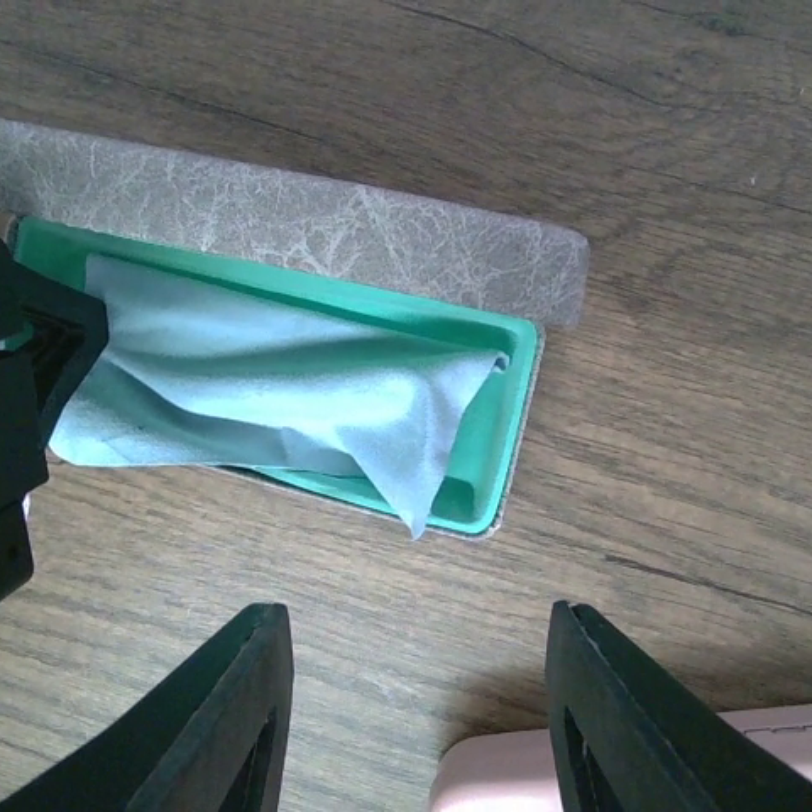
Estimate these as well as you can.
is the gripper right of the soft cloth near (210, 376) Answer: Yes
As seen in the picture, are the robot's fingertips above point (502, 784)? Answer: Yes
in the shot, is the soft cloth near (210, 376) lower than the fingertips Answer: No
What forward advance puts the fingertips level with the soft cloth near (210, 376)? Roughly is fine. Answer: 11 centimetres
